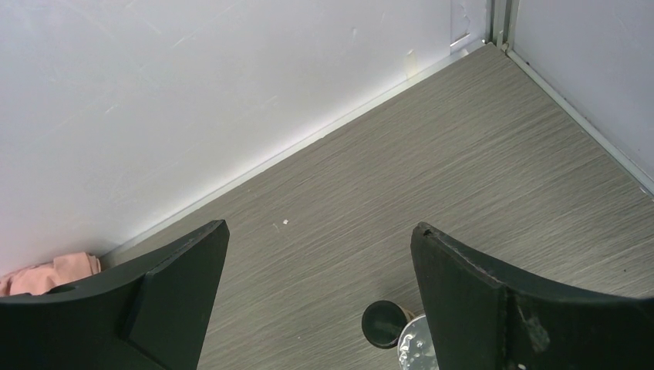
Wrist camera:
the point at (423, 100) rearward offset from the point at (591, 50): 122 millimetres
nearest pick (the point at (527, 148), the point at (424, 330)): the point at (424, 330)
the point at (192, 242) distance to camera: 115 millimetres
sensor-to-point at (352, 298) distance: 422 millimetres
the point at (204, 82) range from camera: 424 millimetres
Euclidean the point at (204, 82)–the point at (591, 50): 456 millimetres
